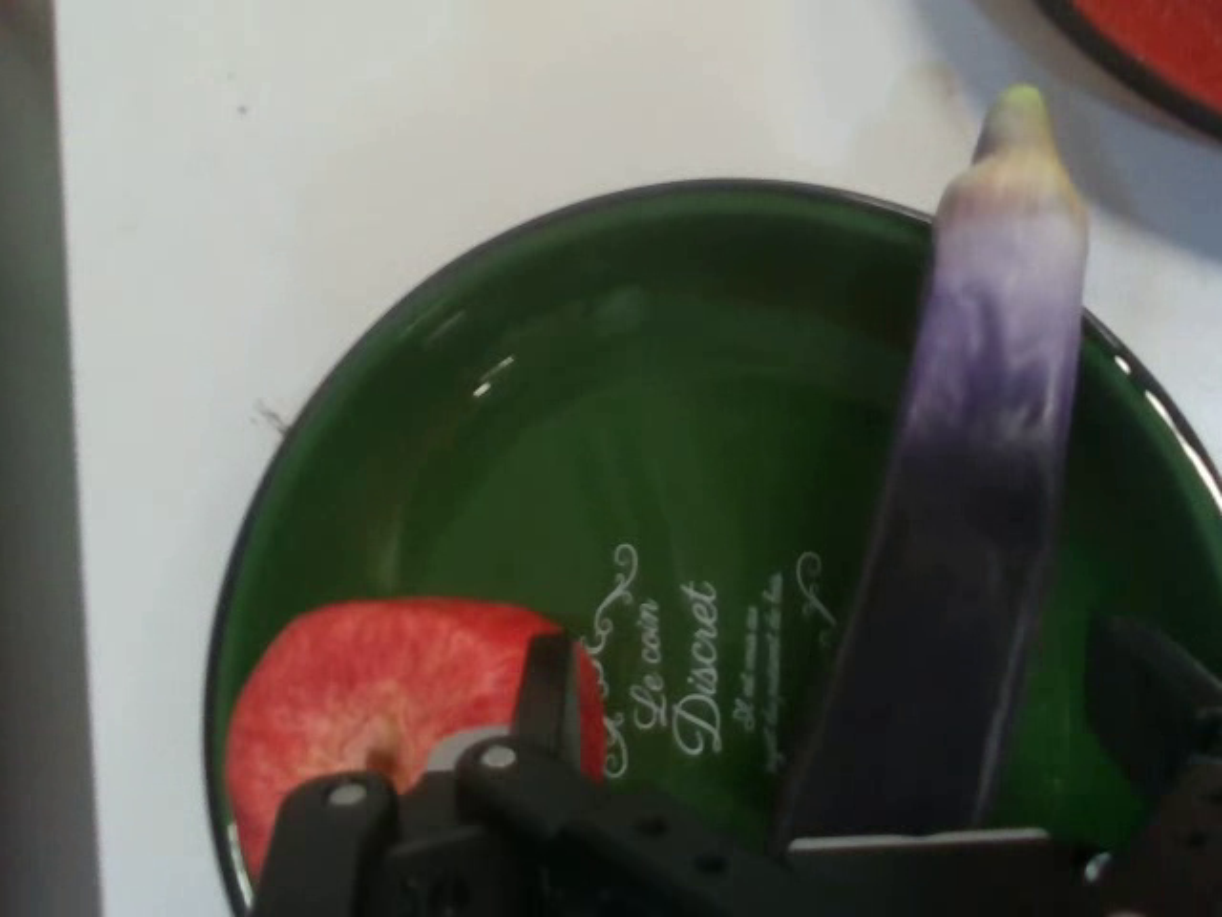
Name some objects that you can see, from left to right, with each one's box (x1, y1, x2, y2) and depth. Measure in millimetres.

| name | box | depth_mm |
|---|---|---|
| green plate | [204, 181, 1222, 909] | 273 |
| purple eggplant | [775, 86, 1088, 846] | 206 |

